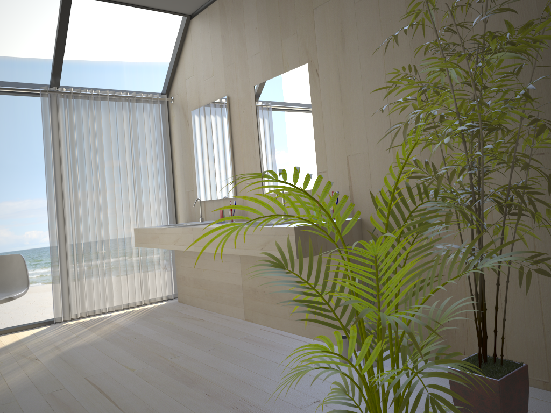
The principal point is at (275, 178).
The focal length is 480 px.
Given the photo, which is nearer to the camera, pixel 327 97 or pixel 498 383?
pixel 498 383

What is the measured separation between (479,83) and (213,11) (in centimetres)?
301

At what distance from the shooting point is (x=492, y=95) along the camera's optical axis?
223 cm

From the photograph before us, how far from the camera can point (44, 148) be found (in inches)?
166

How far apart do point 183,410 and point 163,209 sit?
9.23ft

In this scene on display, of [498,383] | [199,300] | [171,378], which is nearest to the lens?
[498,383]

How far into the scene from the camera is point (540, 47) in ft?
5.01

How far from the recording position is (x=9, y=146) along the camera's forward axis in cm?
1313

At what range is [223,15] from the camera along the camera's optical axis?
13.5ft

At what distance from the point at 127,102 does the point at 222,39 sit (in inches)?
47.8

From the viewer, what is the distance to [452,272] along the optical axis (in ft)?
7.98

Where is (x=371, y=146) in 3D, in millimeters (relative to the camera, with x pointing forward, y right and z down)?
(2835, 569, -190)

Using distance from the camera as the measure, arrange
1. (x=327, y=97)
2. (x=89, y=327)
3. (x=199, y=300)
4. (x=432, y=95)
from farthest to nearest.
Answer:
(x=199, y=300) > (x=89, y=327) > (x=327, y=97) > (x=432, y=95)

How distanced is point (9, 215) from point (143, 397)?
1249 centimetres

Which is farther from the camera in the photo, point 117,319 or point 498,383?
point 117,319

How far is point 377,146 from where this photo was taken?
2796mm

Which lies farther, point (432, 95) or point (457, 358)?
point (457, 358)

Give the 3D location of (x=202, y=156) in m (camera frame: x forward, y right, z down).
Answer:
(4.45, -0.69, -0.20)

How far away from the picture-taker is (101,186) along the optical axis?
4474 millimetres

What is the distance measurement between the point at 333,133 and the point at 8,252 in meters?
12.6

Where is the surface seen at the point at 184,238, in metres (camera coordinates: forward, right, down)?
(3.67, -0.70, 0.47)

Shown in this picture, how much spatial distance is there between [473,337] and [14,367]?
109 inches

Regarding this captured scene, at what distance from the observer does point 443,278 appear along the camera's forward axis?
2.48 meters
